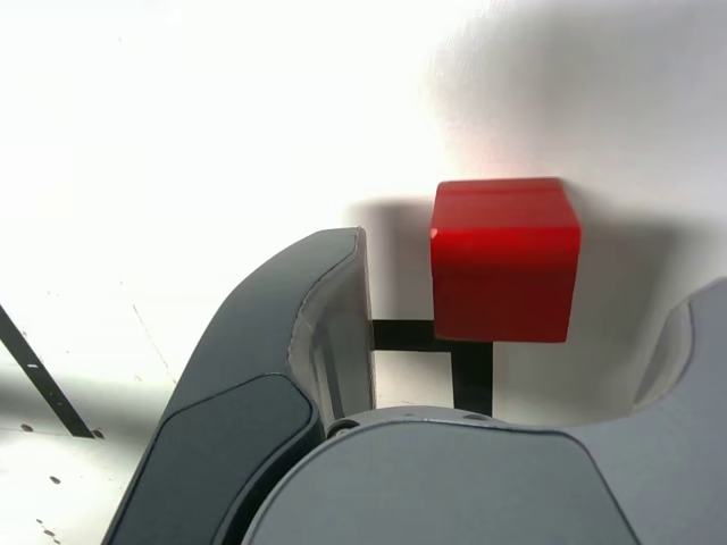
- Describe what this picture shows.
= A grey robot gripper is open around a red block on a white surface with black line markings.
- quick q: the red cube at x=504, y=260 farther from cam than the surface at x=77, y=394?
= No.
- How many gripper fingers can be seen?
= Two gripper fingers.
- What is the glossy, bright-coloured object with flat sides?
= It is a red cube-shaped block.
